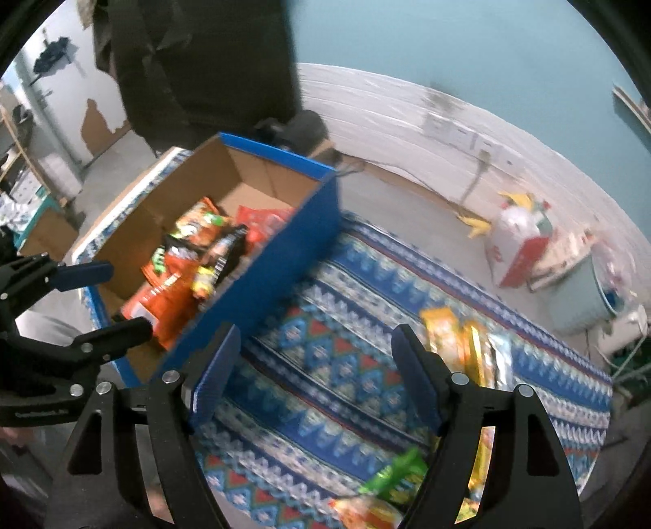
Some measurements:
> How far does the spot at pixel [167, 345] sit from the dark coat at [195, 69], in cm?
67.8 centimeters
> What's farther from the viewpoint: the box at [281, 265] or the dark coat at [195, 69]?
the dark coat
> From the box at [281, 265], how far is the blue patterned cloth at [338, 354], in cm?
11.9 centimeters
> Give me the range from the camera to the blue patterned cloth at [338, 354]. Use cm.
27.1 centimeters
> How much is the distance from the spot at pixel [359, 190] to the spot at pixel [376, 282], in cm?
68.5 centimeters
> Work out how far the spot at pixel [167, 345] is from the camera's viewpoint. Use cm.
25.9 centimeters
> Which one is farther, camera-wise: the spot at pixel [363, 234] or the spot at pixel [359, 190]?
the spot at pixel [359, 190]
